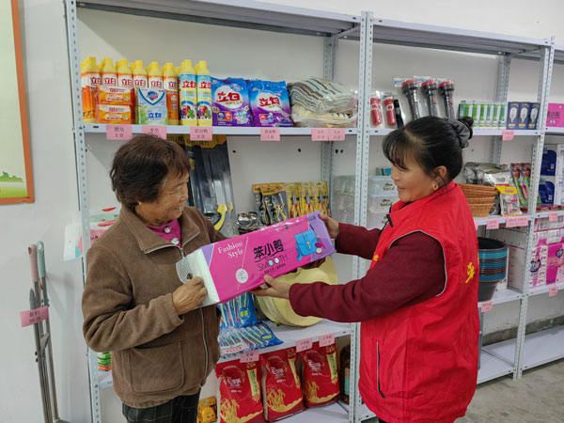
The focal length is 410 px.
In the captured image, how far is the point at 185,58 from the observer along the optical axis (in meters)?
2.24

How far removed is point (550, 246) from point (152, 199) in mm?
3072

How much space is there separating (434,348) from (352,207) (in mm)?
1183

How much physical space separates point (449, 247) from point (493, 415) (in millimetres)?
2053

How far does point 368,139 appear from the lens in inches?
89.3

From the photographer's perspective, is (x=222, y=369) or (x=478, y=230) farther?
(x=478, y=230)

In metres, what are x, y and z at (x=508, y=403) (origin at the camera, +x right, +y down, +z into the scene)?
(1.54, 1.31, 2.79)

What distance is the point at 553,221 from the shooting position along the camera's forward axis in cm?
312

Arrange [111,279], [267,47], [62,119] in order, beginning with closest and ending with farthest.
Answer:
[111,279]
[62,119]
[267,47]

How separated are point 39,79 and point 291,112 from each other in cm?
125

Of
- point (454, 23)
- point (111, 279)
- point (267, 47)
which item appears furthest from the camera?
point (454, 23)

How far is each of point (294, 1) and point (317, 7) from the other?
164mm

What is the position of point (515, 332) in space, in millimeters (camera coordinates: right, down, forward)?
(2076, 1074, 3646)

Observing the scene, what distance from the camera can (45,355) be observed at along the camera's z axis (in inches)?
79.2

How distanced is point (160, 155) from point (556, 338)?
3.86 meters

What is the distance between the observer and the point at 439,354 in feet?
4.39

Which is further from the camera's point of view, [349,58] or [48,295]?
[349,58]

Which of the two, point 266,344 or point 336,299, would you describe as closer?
point 336,299

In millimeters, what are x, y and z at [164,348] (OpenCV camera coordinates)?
(-375, 434, 1303)

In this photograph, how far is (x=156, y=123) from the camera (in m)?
1.75

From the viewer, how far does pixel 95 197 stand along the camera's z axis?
216 cm

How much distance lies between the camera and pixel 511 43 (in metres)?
2.76

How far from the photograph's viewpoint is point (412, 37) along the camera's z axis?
8.45 ft
